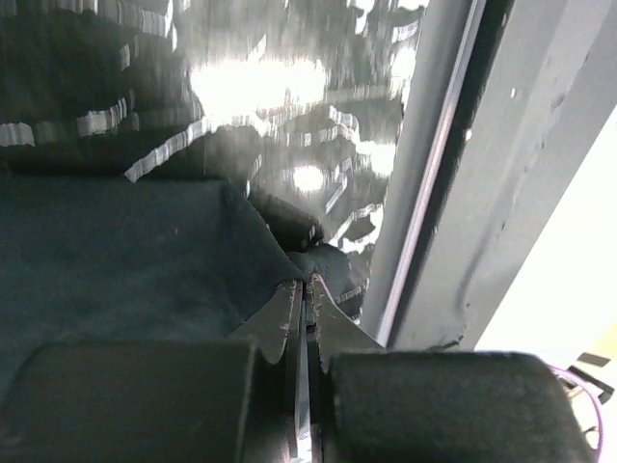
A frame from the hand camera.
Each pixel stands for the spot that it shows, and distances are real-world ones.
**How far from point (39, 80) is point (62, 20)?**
Best guess: 1.7 cm.

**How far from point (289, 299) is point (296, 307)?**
Best guess: 0.4 cm.

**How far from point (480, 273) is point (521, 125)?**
Best guess: 12.7 cm.

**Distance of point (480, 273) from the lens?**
Approximately 28.9 cm.

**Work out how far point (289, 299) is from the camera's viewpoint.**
The camera is 11.3 cm from point (289, 299).

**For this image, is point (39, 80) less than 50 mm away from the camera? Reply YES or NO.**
NO

